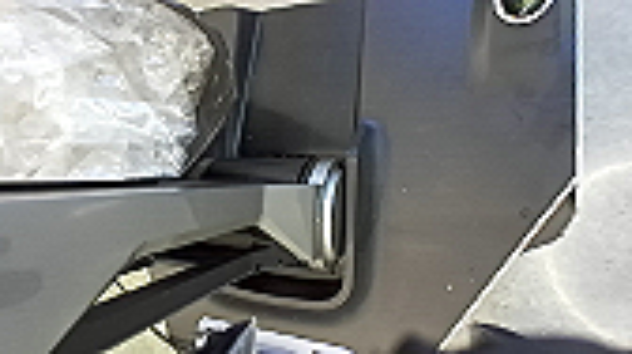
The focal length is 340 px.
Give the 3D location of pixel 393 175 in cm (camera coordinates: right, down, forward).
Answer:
(8.8, -0.2, 38.4)

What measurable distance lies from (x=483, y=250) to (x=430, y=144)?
0.12m

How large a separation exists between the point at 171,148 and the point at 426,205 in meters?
0.26

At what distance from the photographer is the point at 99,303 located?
0.16m

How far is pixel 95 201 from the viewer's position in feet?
0.47

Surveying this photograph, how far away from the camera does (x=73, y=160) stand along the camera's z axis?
0.695ft

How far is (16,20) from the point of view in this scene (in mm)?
206

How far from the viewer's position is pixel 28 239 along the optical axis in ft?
0.39

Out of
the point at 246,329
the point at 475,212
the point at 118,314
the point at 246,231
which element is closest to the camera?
the point at 246,329

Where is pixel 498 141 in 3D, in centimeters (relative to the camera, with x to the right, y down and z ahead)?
(19.3, -3.8, 35.9)

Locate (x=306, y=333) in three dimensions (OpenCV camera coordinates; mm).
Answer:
(-10, 181, 392)

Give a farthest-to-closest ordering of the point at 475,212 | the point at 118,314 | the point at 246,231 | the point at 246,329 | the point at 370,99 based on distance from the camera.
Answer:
the point at 370,99, the point at 475,212, the point at 246,231, the point at 118,314, the point at 246,329

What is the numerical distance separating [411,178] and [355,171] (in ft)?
0.22

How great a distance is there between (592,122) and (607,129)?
2.3cm

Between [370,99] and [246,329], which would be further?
[370,99]

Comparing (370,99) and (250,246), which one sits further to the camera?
(370,99)

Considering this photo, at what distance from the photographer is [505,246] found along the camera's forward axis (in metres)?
0.34

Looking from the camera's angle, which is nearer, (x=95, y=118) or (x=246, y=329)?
(x=246, y=329)

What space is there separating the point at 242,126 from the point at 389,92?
223 millimetres

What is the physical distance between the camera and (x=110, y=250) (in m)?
0.15

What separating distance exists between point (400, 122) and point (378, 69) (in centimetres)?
7.4

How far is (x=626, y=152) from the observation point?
530mm

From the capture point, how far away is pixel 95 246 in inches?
5.60
